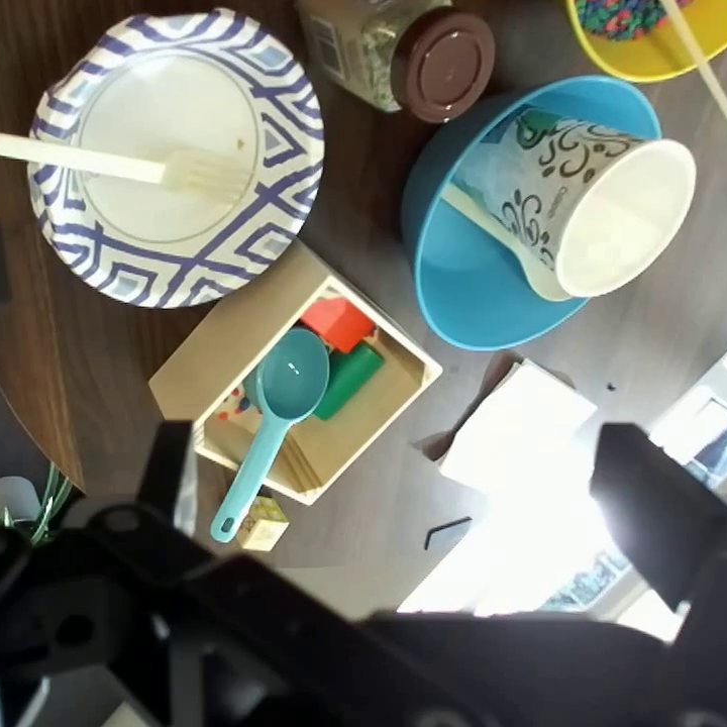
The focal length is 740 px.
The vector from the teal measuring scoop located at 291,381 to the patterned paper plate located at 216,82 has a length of 19 cm.
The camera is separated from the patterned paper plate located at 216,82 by 37 cm.
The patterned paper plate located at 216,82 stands 4 cm high.
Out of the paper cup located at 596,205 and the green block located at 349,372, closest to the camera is the paper cup.
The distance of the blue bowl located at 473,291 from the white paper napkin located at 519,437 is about 22 cm.
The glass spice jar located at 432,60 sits 30 cm from the camera.
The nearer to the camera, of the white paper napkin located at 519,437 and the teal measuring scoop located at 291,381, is the teal measuring scoop.
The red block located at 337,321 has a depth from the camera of 46 cm.
